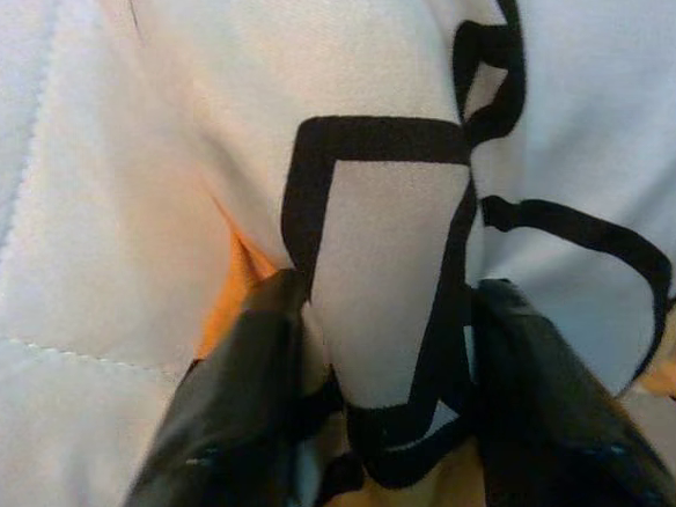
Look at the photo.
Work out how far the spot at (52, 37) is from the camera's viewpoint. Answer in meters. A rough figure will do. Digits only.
0.09
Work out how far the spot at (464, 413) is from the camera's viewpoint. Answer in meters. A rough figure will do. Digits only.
0.08
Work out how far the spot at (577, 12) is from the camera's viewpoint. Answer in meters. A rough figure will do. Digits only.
0.08
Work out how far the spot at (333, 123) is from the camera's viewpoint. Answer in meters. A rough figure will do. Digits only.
0.07
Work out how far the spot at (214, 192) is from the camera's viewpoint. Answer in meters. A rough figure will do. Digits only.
0.09
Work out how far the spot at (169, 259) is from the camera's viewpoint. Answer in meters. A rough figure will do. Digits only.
0.10
